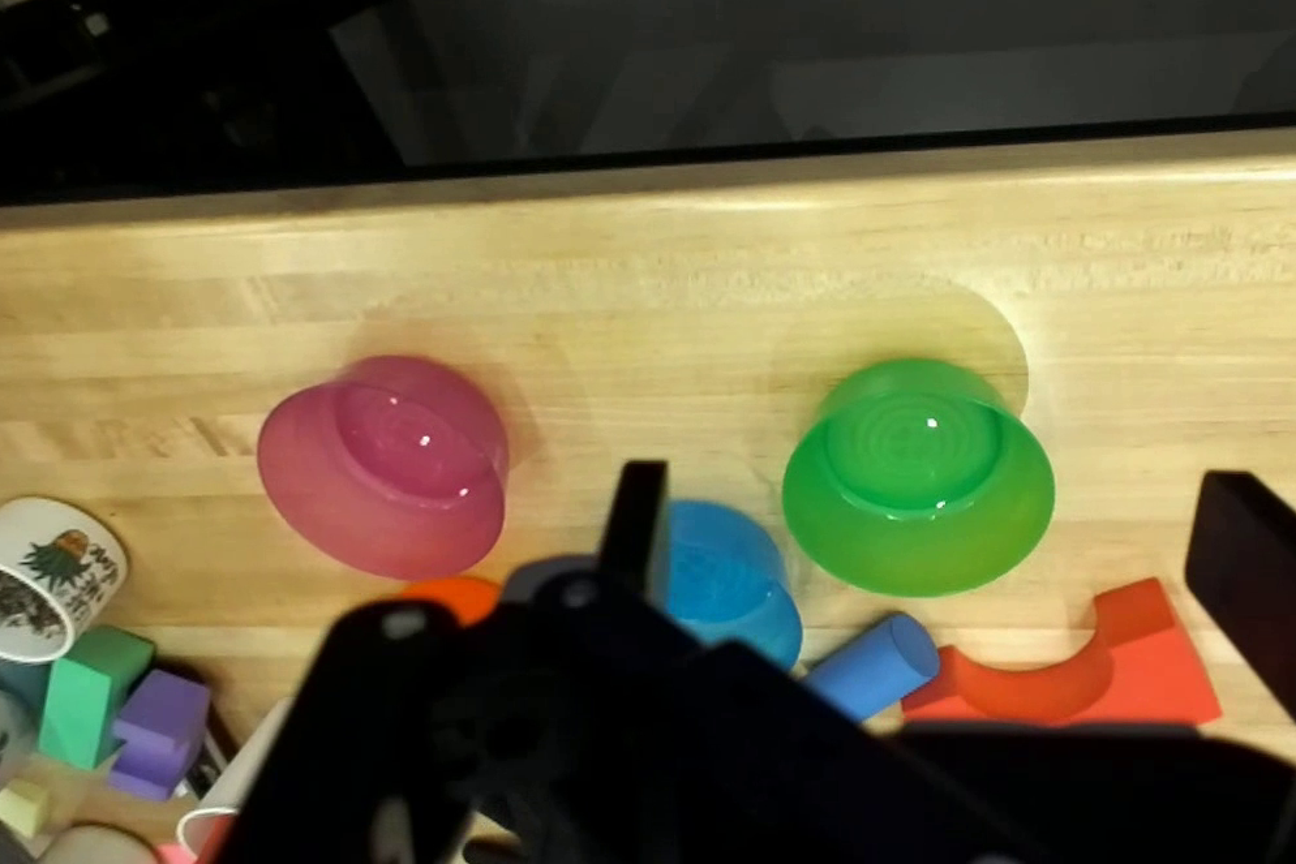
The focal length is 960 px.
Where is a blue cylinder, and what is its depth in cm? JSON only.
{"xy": [874, 666], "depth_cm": 50.7}
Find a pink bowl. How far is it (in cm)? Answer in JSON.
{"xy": [393, 468], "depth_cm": 49.7}
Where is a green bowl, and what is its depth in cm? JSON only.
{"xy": [919, 486], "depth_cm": 47.3}
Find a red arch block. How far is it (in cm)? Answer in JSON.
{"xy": [1136, 670], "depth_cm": 48.2}
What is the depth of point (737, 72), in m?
1.367
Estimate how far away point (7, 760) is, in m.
0.570
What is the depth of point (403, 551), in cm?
49.4
